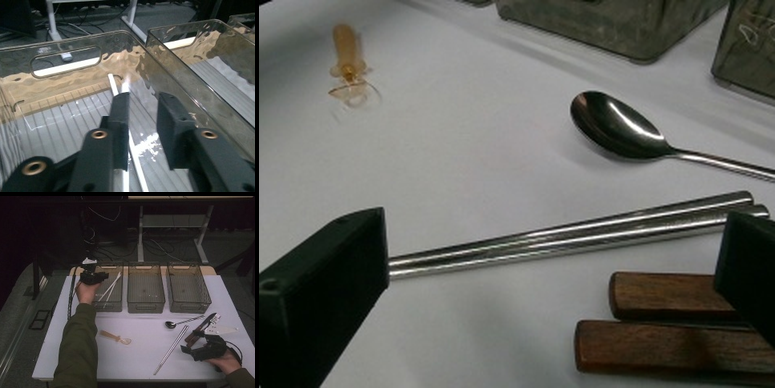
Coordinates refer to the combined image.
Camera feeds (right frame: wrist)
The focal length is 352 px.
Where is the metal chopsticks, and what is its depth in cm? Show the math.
Pixel: (577, 235)
Endpoints: (575, 223), (580, 251)
Apparent span = sqrt((580 - 575)^2 + (251 - 223)^2) = 28 px
Physical span ≈ 1.2 cm
Depth = focal length * physical span / apparent span = 352 * 1.2 / 28 = 15.1 cm
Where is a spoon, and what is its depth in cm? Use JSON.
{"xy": [613, 123], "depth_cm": 16.6}
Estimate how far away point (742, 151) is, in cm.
15.8
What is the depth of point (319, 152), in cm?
22.3
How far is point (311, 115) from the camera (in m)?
0.255
